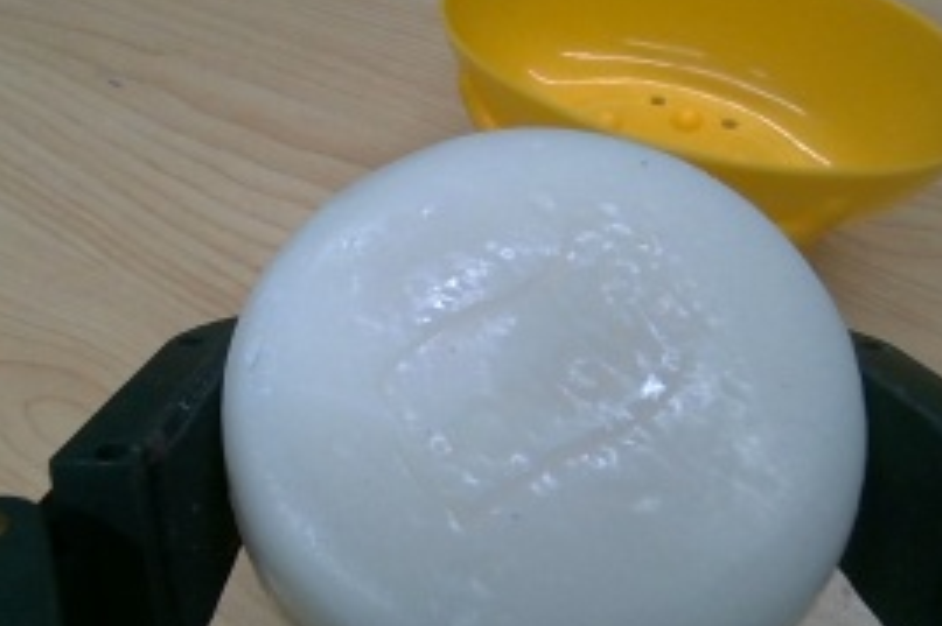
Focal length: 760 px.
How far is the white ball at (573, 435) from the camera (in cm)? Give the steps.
Physical size ≈ 6.2 cm
Opposite edges: (225, 435), (863, 435)
Apparent size = 863 - 225 = 638 px
Distance from the camera = focal length · physical size / apparent size = 760 · 6.2 / 638 = 7.4 cm
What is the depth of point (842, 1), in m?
0.178
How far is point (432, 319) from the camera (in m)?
0.074
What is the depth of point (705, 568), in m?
0.066
